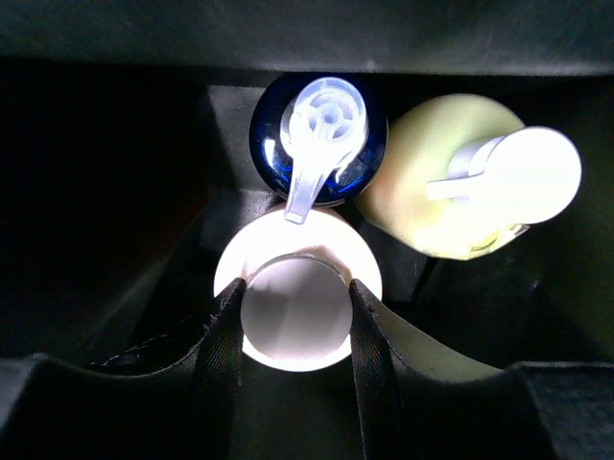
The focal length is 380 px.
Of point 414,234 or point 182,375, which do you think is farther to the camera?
point 414,234

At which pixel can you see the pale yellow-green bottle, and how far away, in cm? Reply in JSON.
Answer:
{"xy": [432, 182], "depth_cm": 12.3}

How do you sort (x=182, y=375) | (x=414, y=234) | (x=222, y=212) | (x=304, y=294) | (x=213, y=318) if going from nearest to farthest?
(x=182, y=375) → (x=213, y=318) → (x=304, y=294) → (x=414, y=234) → (x=222, y=212)

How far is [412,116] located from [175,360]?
14.1cm

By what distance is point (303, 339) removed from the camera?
134 mm

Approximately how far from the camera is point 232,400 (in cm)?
11.7

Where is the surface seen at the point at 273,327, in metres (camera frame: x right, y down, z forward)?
(-0.012, 0.033, 0.133)

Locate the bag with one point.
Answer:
[96,240]

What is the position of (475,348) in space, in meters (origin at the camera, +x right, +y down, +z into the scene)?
(0.095, 0.065, 0.211)

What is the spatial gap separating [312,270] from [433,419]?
0.079 m

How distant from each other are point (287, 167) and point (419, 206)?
0.061 m

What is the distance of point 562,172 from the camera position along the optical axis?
0.117 meters

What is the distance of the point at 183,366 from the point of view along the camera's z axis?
0.231ft

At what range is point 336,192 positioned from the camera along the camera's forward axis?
0.145 m

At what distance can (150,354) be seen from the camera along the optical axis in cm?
7.7

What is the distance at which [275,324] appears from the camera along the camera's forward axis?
133mm

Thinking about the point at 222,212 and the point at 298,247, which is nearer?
the point at 298,247

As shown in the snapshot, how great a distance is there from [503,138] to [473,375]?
85 millimetres

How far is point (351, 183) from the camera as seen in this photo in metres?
0.145
